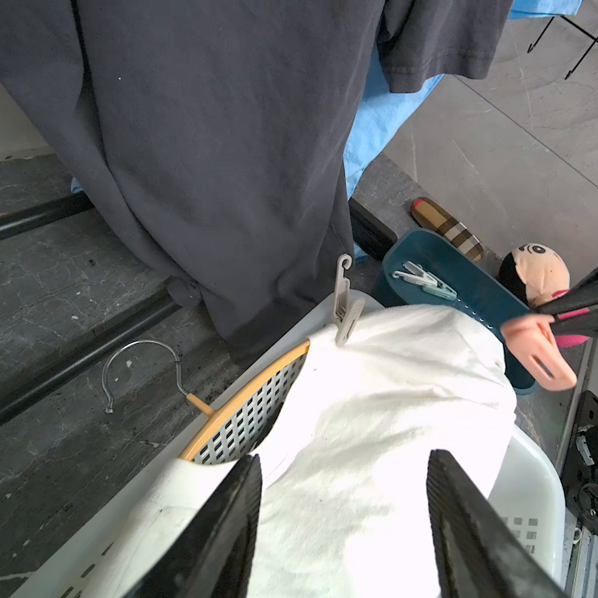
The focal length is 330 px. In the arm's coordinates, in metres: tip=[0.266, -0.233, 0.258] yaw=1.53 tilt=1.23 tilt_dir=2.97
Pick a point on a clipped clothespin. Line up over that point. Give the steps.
Clipped clothespin: pixel (347, 310)
Spot straight below the gripper: (242, 560)
Offset right in the picture ~ 0.043 m
Offset up in the picture ~ 0.150 m
Picture right, in the arm's axes = (cos(yaw), sin(yaw)) = (cos(1.53), sin(1.53)) = (0.041, 0.999)
Picture up, in the arm's axes = (-sin(yaw), cos(yaw)) = (-0.999, 0.041)
Move = offset right * picture right + offset up * picture up = 0.043 * (0.041, 0.999) + 0.150 * (-0.999, 0.041) = (-0.148, 0.049) m
New position = tip + move = (0.266, -0.233) + (-0.148, 0.049) = (0.118, -0.184) m
Distance to move = sqrt((-0.148)**2 + 0.049**2) = 0.156 m
Lined up before the move (within 0.02 m)? 0.156 >= 0.02, so no
